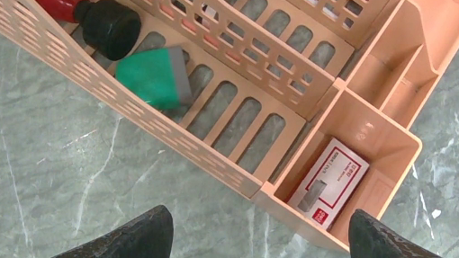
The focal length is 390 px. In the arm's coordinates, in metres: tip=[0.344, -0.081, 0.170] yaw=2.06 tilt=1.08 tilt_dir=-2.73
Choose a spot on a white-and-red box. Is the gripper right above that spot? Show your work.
White-and-red box: at (329, 180)
Spot straight below the gripper: (236, 228)
Error right in the picture ≈ 0.070 m
Error up in the picture ≈ 0.038 m
Picture right, in the arm's axes = (cos(yaw), sin(yaw)) = (cos(2.06), sin(2.06)) = (-0.470, 0.883)
Picture up, in the arm's axes = (-sin(yaw), cos(yaw)) = (-0.883, -0.470)
Move = error right · picture right + error up · picture up = 0.070 · (-0.470, 0.883) + 0.038 · (-0.883, -0.470) = (-0.066, 0.044) m
New position = tip + move = (0.344, -0.081) + (-0.066, 0.044) = (0.278, -0.037) m
Distance to move = √((-0.066)² + 0.044²) = 0.079 m
Lined up (within 0.02 m)? 0.079 ≥ 0.02, so no
